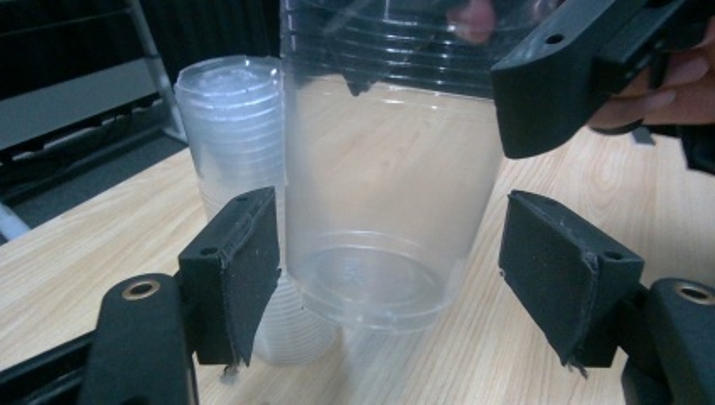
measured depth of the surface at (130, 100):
154.9 centimeters
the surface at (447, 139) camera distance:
9.2 centimeters
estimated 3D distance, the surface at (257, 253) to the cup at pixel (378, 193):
3.6 centimeters
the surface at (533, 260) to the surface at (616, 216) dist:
32.6 centimeters
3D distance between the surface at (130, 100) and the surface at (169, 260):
154.0 centimeters
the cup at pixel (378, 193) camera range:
10.0 centimeters
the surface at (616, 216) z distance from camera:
34.6 centimeters
